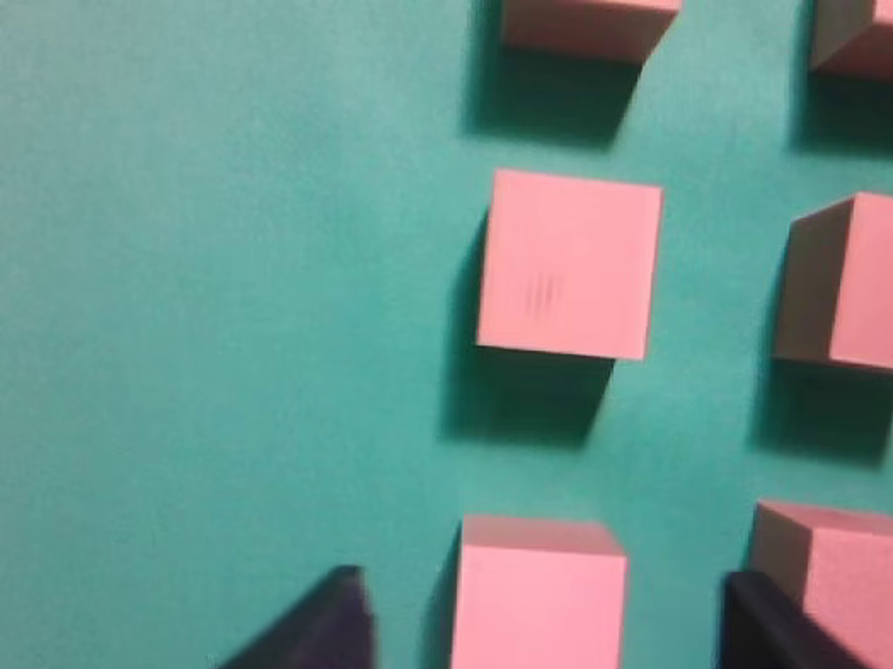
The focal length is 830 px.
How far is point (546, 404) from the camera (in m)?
0.175
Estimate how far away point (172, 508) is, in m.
0.169
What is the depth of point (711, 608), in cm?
10.2
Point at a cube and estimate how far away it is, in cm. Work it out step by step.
Pixel: (539, 622)
Opposite edges: (452, 617), (622, 628)
Apparent span = √((622 - 452)² + (628 - 617)²) = 170 px
Physical span ≈ 3.0 cm
Distance from the camera = focal length × physical span / apparent span = 830 × 3.0 / 170 = 14.6 cm
